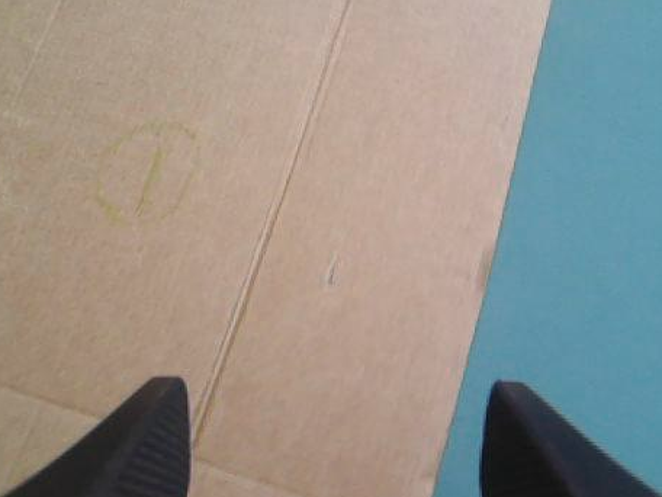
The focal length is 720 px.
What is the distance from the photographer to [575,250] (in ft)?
1.082

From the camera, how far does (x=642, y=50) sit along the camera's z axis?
36.9 centimetres

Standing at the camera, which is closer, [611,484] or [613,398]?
[611,484]

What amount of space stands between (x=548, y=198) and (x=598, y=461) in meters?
0.262

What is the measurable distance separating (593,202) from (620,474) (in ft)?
0.879

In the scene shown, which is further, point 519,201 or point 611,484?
point 519,201

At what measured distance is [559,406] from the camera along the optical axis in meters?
0.305

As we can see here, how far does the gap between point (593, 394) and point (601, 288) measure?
4.8 centimetres

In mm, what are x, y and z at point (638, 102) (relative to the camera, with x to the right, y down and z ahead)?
(152, -72, 358)

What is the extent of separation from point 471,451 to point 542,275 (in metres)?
0.085

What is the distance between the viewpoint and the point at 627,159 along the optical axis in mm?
346

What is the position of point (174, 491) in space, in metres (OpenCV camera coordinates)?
(-0.025, 0.038, 0.114)

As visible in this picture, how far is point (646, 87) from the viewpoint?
36.1 centimetres

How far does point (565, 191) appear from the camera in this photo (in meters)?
0.341

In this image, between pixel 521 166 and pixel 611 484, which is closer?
pixel 611 484

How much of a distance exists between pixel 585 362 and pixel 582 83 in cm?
14.3

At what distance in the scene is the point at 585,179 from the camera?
0.343 metres

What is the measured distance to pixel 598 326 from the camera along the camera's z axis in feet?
1.040

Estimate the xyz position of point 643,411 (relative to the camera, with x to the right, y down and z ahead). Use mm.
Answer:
(130, 68, 303)

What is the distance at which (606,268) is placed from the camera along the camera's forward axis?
326mm

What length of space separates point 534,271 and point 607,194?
0.175ft
